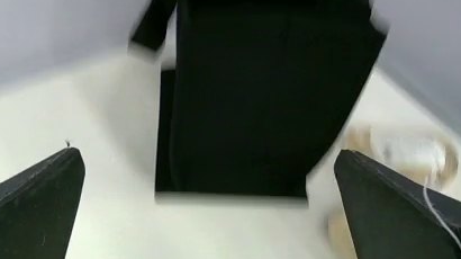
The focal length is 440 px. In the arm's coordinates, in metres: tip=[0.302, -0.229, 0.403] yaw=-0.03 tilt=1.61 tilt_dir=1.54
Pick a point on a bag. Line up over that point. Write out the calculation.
Bag: pixel (279, 44)
Going straight down, the gripper lands: below the image
Gap right in the image ≈ 0.087 m
Gap up in the image ≈ 0.250 m
Image right, in the arm's axes = (cos(yaw), sin(yaw)) = (cos(-0.03), sin(-0.03)) = (1.000, -0.030)
Image up, in the arm's axes = (-sin(yaw), cos(yaw)) = (0.030, 1.000)
Move = gap right × image right + gap up × image up = 0.087 × (1.000, -0.030) + 0.250 × (0.030, 1.000) = (0.095, 0.247) m
New position = tip + move = (0.302, -0.229) + (0.095, 0.247) = (0.397, 0.018) m
Distance to move = √(0.095² + 0.247²) = 0.265 m
Lined up before the move (within 0.02 m)? 0.265 ≥ 0.02, so no
